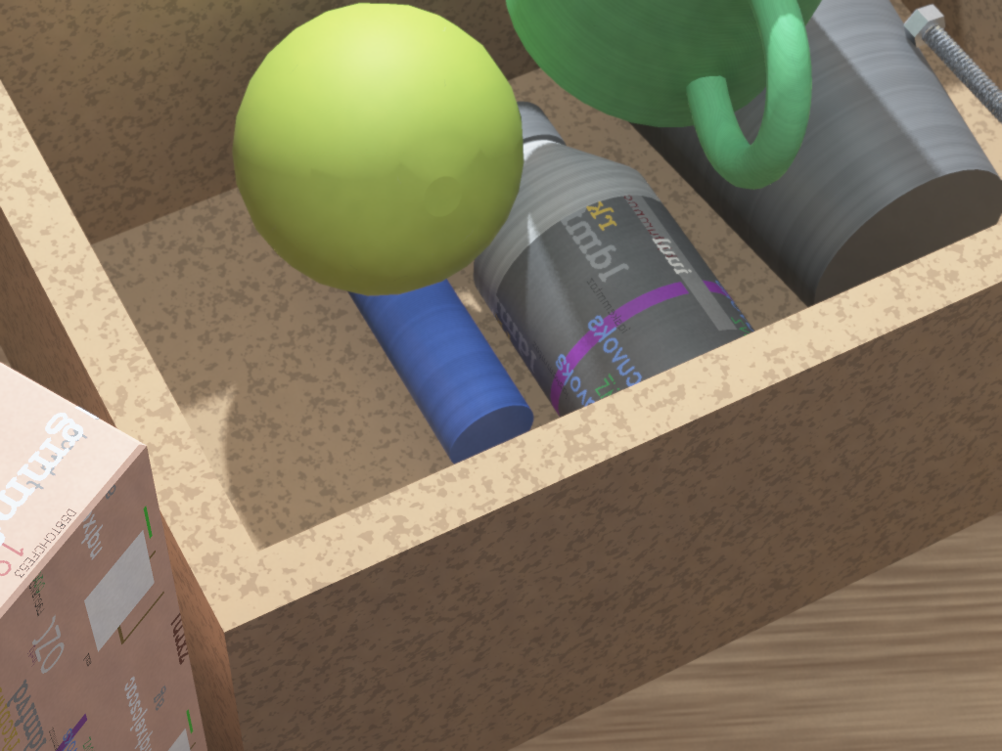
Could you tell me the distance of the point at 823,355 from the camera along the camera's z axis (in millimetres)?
484

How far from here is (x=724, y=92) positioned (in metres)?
0.55

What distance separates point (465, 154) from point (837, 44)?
0.10m

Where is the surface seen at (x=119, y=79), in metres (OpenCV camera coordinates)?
(-0.098, -0.076, 0.596)

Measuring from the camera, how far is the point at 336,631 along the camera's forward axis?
0.47 metres

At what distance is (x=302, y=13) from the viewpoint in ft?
2.00

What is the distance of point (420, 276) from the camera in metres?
0.57

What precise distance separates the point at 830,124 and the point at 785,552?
0.359 feet

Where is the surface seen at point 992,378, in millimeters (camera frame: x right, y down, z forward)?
(114, 1, 534)

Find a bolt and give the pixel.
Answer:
[957,61]

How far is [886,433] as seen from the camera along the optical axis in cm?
52.8

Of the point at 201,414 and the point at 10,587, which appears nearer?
the point at 10,587

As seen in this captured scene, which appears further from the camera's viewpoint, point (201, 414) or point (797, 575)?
point (201, 414)

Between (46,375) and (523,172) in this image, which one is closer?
(46,375)

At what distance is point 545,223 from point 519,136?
0.03m

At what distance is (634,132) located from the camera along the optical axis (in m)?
0.67

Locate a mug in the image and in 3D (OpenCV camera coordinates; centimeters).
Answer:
(684, 69), at (4.3, -7.2, 54.5)

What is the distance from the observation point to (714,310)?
1.878 ft

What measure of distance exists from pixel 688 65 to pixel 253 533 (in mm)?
164
